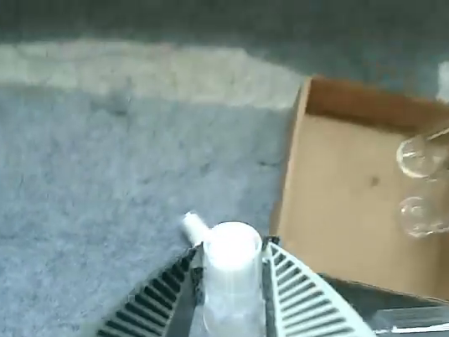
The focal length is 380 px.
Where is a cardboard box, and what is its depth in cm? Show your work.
Pixel: (335, 218)
Endpoints: (369, 285), (409, 97)
Apparent size = √((409 - 369)² + (285 - 97)²) = 192 px
Physical size ≈ 15.6 cm
Distance from the camera = focal length · physical size / apparent size = 380 · 15.6 / 192 = 30.9 cm
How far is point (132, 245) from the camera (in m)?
0.310
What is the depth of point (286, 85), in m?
0.350
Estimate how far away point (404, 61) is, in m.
0.361
